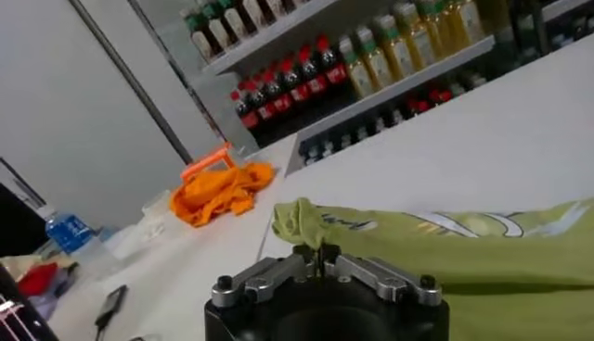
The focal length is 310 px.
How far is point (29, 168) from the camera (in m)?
2.077
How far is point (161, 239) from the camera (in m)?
0.752
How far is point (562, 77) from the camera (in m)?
0.432
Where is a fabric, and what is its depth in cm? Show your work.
Pixel: (219, 191)
Edge pixels: (170, 208), (273, 177)
Span in the image = √((273 − 170)² + (208 − 177)²) = 108 px
Actual span ≈ 24.9 cm
Distance from the camera = focal length × actual span / span in the image = 310 × 24.9 / 108 = 71.5 cm
